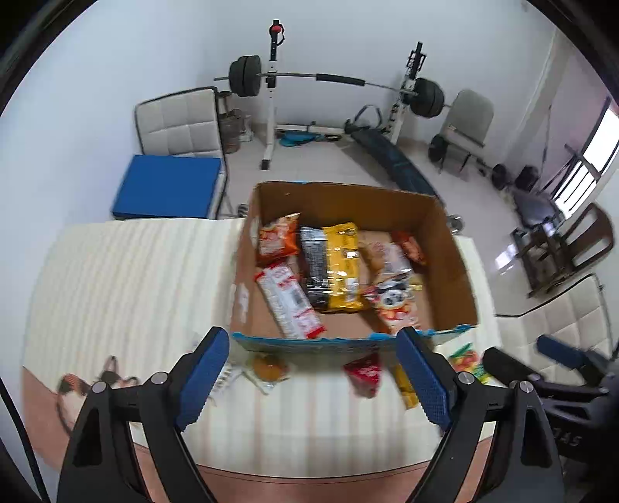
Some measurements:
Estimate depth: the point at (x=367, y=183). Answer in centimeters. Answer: 166.9
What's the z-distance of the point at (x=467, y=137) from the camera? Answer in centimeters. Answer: 148.9
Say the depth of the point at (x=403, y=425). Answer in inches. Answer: 10.6
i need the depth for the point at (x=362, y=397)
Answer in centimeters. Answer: 29.2
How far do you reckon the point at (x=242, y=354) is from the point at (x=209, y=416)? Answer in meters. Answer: 0.107
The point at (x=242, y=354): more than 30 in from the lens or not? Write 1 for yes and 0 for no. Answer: 0
